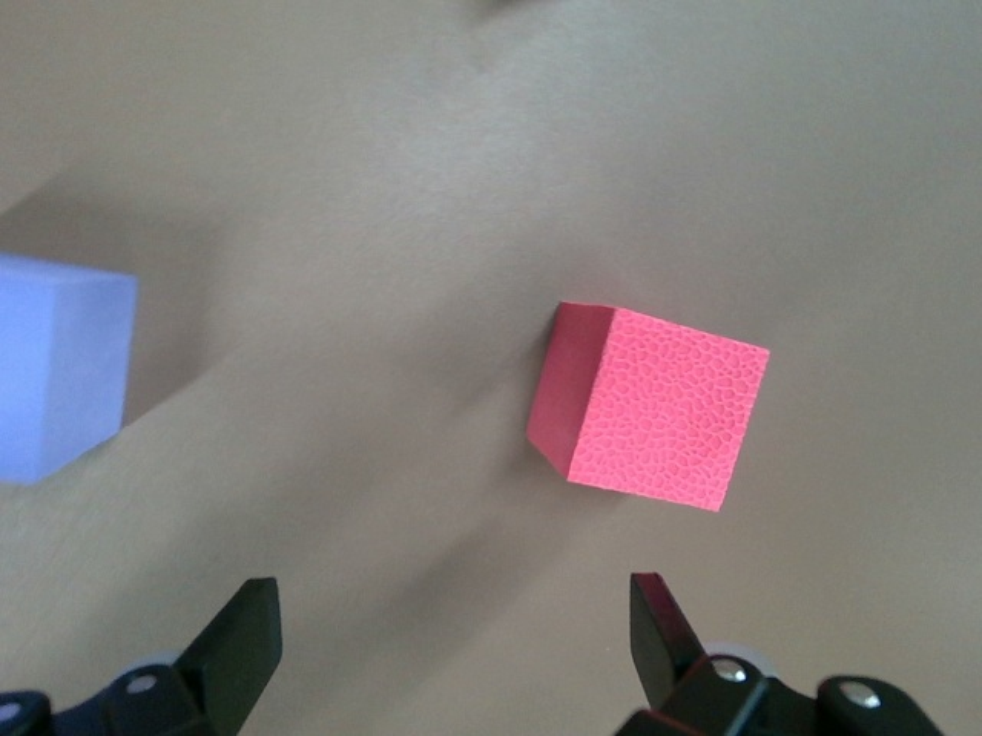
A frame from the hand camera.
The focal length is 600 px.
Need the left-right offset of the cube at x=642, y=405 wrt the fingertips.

61 millimeters right

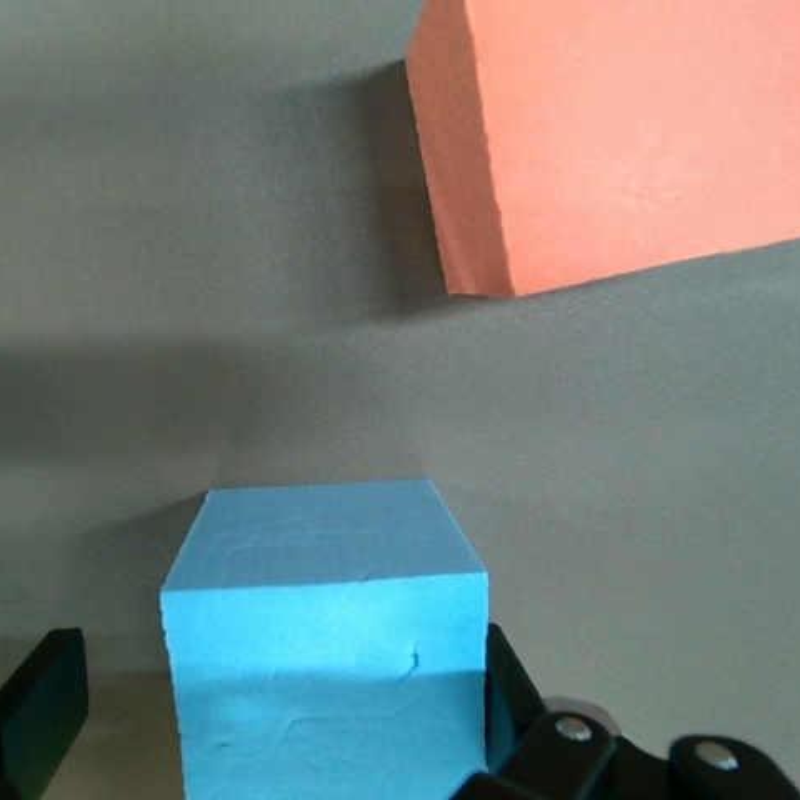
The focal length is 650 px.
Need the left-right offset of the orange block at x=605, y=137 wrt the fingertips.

58 millimeters right

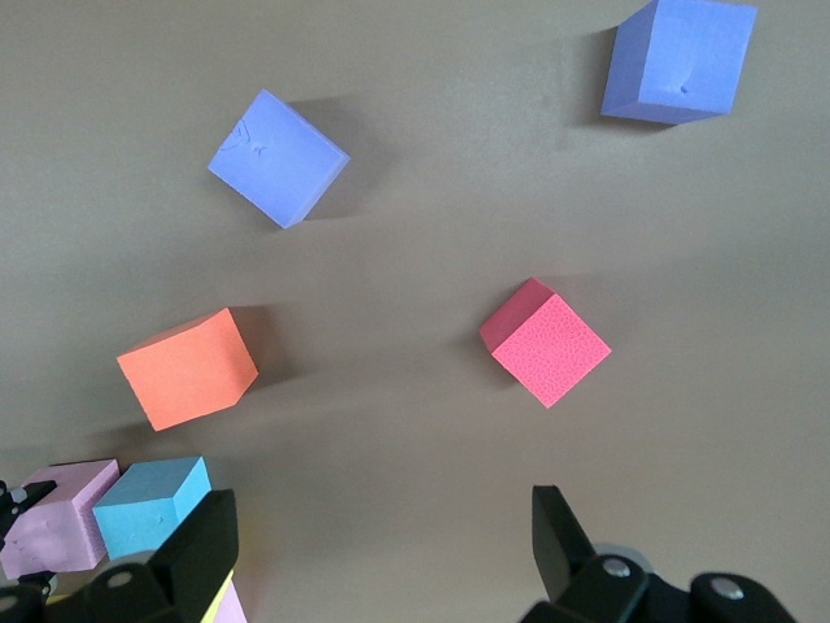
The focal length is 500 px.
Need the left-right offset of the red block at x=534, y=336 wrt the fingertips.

92 millimeters right

